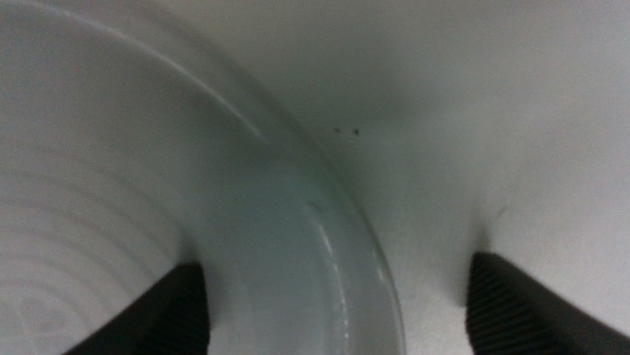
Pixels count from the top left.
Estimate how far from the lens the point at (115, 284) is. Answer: roughly 4.8in
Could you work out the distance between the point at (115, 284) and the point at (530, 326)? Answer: roughly 3.8in
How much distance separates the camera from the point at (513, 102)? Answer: roughly 4.5in
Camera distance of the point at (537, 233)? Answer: roughly 4.9in
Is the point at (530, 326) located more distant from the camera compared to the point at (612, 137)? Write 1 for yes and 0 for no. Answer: 0
